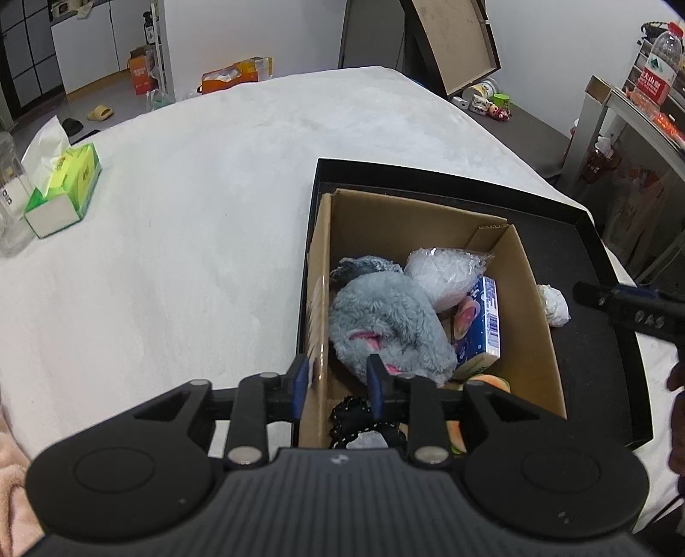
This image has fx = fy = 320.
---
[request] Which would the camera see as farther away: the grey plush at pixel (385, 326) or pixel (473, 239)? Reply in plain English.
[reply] Pixel (473, 239) is farther.
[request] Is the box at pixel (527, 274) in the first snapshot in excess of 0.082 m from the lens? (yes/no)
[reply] Yes
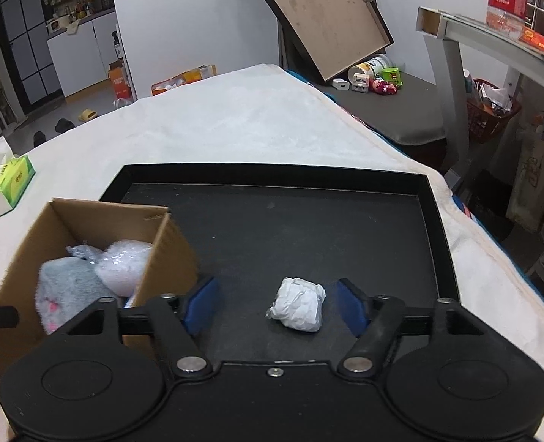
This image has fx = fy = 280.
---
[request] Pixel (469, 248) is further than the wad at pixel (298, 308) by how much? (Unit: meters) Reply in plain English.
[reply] The gap is 0.04 m.
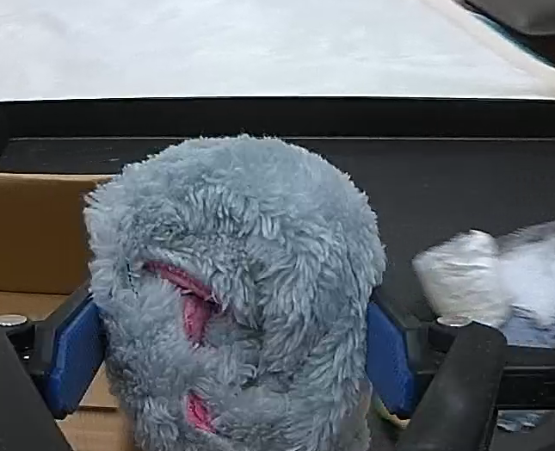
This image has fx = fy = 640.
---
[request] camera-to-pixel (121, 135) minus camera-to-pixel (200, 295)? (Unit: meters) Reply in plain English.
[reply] 0.31 m, approximately.
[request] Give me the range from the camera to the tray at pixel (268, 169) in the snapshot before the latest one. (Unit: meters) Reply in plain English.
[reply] The depth is 0.34 m.
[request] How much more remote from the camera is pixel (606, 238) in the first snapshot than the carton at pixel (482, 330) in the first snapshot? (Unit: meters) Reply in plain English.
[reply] It's 0.38 m deeper.
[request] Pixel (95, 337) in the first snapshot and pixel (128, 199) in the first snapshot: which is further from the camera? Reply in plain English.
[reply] Pixel (128, 199) in the first snapshot sits farther back.
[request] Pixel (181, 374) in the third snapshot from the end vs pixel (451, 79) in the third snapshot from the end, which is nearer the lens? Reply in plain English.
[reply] Pixel (181, 374) in the third snapshot from the end is closer.
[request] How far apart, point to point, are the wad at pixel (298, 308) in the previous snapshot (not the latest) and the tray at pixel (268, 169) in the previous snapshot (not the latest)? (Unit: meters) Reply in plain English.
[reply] Approximately 0.18 m.
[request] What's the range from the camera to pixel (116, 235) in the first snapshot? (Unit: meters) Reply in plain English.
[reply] I'd estimate 0.31 m.
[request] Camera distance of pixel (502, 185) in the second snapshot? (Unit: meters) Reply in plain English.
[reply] It's about 0.58 m away.
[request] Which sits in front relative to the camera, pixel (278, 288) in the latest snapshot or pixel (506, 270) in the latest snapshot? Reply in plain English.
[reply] Pixel (278, 288) in the latest snapshot sits closer.
